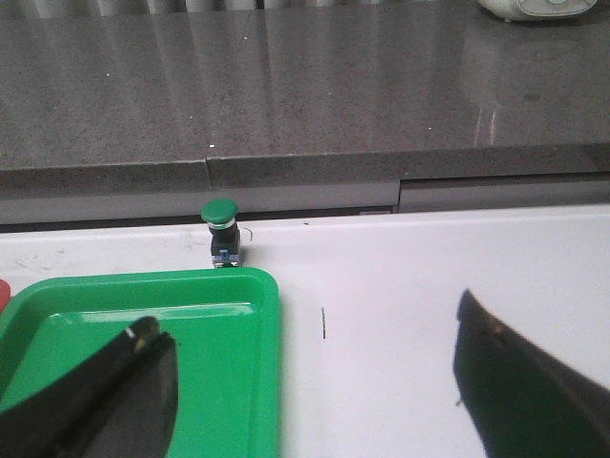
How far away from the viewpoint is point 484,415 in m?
0.10

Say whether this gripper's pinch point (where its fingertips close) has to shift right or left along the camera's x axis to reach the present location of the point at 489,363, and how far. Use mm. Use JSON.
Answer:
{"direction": "right", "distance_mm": 35}

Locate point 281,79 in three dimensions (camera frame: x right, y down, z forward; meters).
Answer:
(-0.031, -0.209, 0.711)

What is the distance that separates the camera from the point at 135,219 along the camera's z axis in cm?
59.5

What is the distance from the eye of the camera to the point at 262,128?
23.13 inches

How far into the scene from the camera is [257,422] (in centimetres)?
35.1

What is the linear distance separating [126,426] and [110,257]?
496 millimetres

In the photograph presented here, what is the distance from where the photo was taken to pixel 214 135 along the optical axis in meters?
0.58

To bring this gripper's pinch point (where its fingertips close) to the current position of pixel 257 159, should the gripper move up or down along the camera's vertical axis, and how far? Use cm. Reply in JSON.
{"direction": "up", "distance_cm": 9.8}

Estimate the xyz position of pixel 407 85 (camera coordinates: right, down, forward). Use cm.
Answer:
(15.1, -19.0, 67.5)

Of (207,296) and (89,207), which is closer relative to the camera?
(207,296)

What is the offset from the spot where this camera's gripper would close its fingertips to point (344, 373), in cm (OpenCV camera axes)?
(3.4, 10.5, 29.8)

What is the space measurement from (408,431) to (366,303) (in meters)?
0.13

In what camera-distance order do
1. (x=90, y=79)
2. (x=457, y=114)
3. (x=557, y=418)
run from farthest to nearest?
(x=90, y=79) > (x=457, y=114) > (x=557, y=418)

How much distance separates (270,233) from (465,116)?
11.15 inches

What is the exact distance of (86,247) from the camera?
0.57 metres

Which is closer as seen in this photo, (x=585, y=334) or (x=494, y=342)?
(x=494, y=342)

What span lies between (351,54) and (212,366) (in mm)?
567

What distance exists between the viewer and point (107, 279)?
1.563ft

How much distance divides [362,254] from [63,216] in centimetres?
37.1

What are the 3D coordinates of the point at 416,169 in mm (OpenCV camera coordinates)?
(133, -56, 544)

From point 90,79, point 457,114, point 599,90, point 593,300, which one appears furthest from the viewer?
point 90,79

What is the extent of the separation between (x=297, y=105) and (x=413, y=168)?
0.622 ft

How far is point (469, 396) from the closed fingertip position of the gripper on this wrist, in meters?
0.04

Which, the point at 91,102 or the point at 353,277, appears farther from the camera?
the point at 91,102

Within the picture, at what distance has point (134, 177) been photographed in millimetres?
542

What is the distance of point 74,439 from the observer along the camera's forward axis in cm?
7.3
